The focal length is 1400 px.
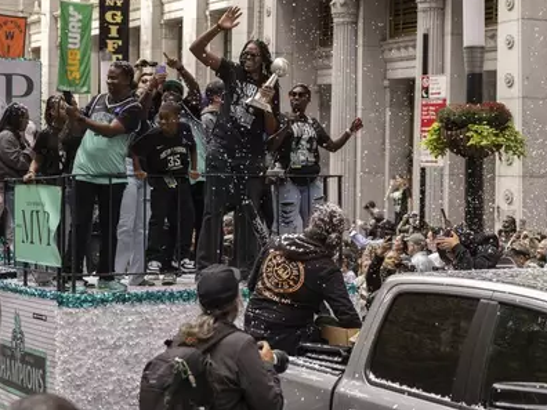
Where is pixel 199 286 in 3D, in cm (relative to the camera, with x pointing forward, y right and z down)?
(629, -33, 37)

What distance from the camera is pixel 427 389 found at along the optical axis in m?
6.22

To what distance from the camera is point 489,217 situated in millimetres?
23119

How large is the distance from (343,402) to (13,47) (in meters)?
33.9

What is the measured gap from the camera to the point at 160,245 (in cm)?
1132

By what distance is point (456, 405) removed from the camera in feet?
19.5

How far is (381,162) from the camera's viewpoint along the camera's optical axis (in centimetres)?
2837

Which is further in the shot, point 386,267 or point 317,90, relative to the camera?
point 317,90

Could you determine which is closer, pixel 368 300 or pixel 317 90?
pixel 368 300

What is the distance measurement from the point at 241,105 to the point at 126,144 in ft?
3.07

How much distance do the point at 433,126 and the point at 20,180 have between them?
8.17 metres

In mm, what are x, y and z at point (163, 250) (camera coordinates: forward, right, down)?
(11347, -892, 370)

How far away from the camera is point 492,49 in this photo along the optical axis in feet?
78.4

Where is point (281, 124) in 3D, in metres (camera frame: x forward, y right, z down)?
(11.59, 0.06, -0.66)

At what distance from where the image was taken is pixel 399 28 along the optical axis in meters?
28.2

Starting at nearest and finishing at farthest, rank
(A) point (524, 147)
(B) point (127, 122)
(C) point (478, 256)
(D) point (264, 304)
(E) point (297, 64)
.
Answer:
(D) point (264, 304)
(B) point (127, 122)
(C) point (478, 256)
(A) point (524, 147)
(E) point (297, 64)

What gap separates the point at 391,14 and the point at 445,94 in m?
9.09

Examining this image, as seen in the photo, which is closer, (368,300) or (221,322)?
(221,322)

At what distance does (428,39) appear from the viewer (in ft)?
80.7

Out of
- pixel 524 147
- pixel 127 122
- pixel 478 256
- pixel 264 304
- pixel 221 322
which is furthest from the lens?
pixel 524 147

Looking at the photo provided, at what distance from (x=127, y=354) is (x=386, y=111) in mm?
18765

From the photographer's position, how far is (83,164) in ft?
34.9

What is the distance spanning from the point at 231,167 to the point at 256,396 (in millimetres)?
5148
